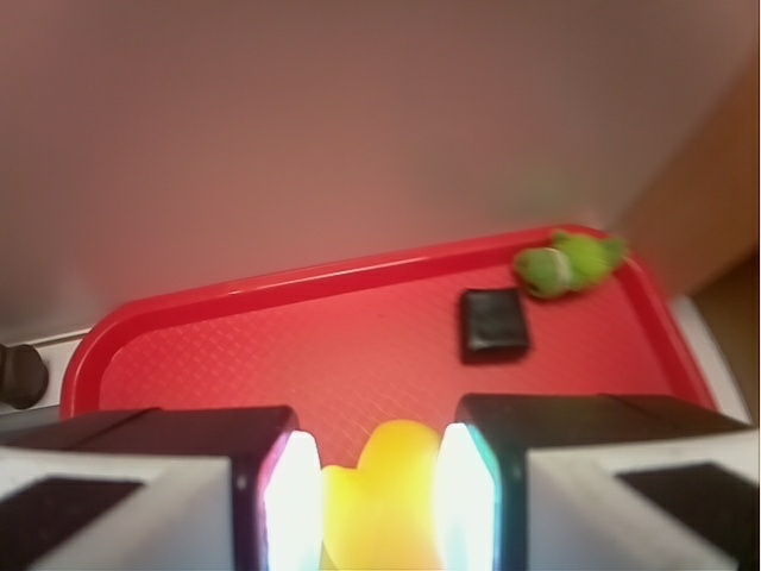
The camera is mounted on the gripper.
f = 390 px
**Question:** Suppose the arm on whichever side of the frame is closer handles the green plush toy. Is that the left-side arm?
**Answer:** no

**Question:** When adding a border on one side to centre the green plush toy, which side gets the border, right or left?
**Answer:** right

